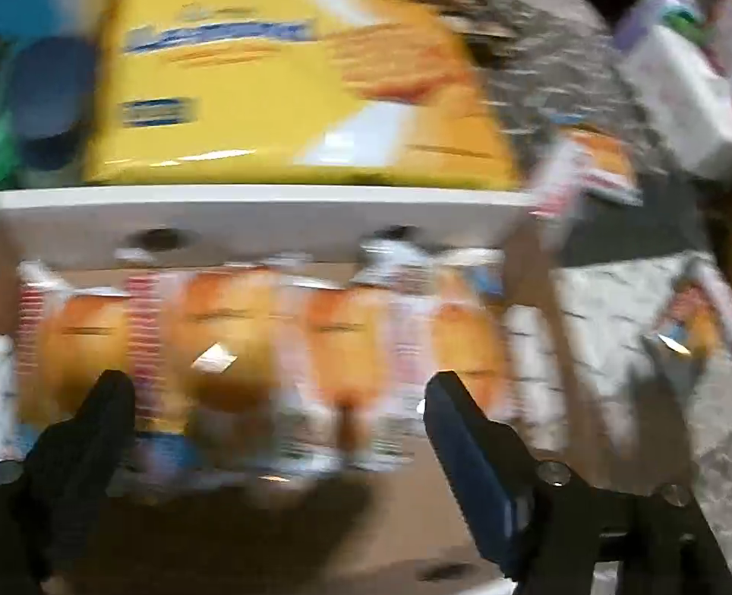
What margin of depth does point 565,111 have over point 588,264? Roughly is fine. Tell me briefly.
0.06 m farther.
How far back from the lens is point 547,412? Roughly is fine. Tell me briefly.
Looks like 0.27 m.
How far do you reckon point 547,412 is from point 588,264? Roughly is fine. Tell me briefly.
Approximately 0.12 m.
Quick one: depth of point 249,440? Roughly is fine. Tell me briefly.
0.15 m or so.
